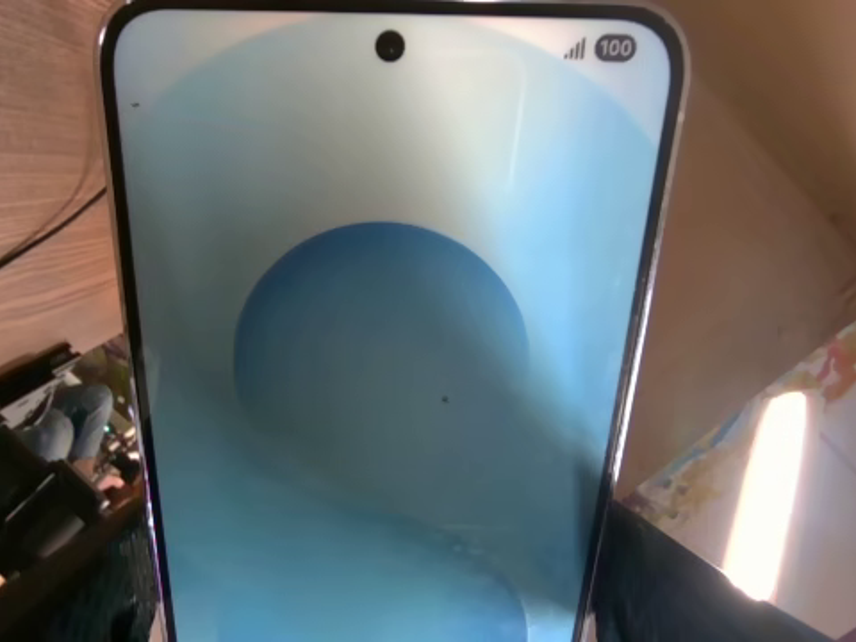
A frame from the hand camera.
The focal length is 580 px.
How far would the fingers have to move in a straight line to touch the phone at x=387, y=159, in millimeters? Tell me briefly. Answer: The gap from the gripper tips to the phone at x=387, y=159 is around 59 millimeters.
